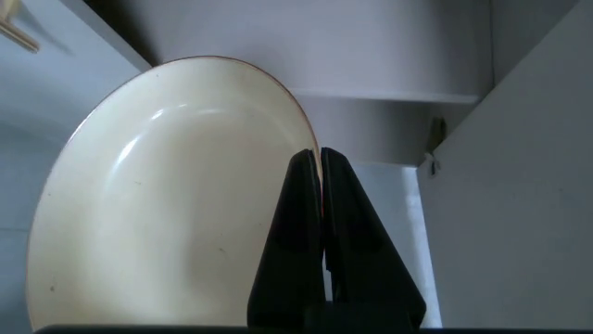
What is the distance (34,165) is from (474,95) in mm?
842

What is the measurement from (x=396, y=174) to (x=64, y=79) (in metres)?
0.658

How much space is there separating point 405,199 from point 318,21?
0.485 metres

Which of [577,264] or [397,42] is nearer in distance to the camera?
[577,264]

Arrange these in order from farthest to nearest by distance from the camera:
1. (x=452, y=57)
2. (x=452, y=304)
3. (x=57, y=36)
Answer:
(x=452, y=304) > (x=452, y=57) > (x=57, y=36)

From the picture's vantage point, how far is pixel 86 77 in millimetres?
349

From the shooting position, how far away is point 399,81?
36.8cm

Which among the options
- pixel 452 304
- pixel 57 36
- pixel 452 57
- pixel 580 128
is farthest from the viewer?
pixel 452 304

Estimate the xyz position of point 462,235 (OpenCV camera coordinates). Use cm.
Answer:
(23.7, 9.8, 42.7)

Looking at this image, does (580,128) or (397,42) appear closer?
(580,128)

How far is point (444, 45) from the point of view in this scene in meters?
0.365

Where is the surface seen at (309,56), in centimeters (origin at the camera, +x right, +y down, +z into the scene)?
(1.7, -14.1, 38.8)

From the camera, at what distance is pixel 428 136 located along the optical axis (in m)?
0.559

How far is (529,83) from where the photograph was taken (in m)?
0.259

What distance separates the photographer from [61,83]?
1.197 feet

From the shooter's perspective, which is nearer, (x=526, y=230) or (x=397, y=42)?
(x=526, y=230)

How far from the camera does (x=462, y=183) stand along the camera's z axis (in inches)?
16.27

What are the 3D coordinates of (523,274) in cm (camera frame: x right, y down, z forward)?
(21.7, 10.3, 28.7)

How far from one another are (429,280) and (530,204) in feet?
1.537

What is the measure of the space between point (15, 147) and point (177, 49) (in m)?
0.476

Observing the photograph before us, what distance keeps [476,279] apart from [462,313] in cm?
9.5

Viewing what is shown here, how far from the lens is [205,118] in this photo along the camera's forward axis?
0.571 ft

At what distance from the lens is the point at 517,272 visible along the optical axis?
29.6 cm
